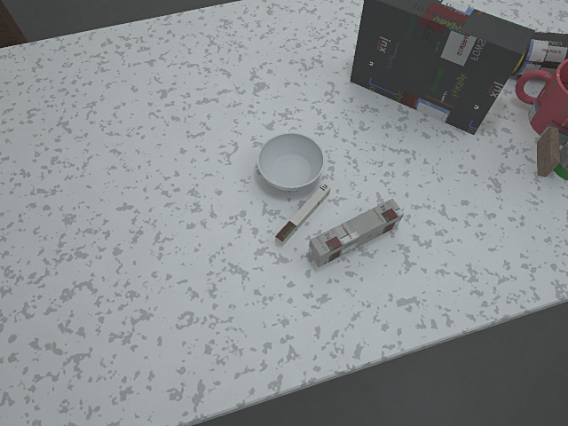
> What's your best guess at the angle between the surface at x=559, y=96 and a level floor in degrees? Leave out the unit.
90
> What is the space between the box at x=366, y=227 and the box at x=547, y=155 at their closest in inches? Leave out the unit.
7.7
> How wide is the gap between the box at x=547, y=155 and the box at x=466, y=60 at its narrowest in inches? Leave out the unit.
2.9
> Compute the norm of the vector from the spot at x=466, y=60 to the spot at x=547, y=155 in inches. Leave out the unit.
6.1
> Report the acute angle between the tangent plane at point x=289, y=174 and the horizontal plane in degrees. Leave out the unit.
0
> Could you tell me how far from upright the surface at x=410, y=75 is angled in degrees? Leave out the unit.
0
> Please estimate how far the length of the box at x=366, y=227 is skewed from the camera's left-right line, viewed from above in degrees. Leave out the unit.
28
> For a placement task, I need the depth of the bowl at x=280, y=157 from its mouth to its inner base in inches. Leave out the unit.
0.9
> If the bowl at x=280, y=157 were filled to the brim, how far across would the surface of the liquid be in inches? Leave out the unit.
3.0
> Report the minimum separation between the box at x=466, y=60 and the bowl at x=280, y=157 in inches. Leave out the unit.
5.3
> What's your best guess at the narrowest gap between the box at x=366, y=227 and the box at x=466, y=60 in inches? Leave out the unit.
6.4
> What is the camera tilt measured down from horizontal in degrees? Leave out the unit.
62
